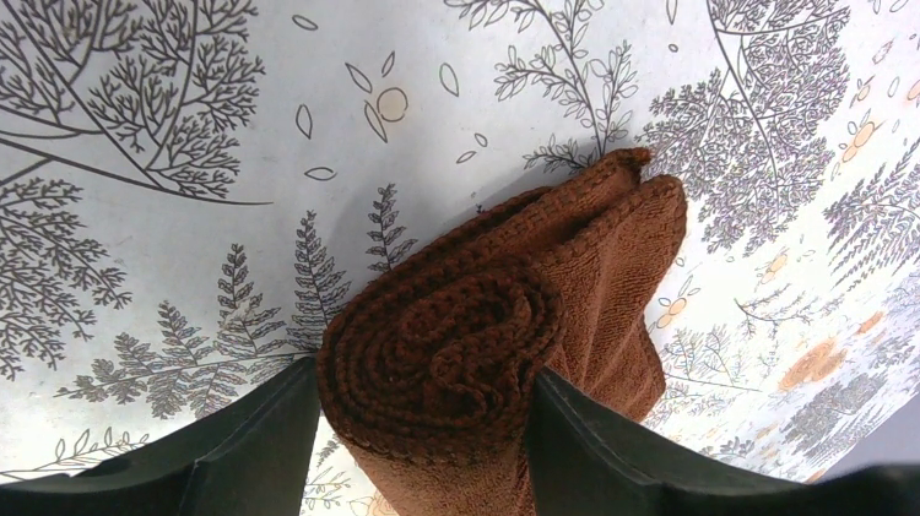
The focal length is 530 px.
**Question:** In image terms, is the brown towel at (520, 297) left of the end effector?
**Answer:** no

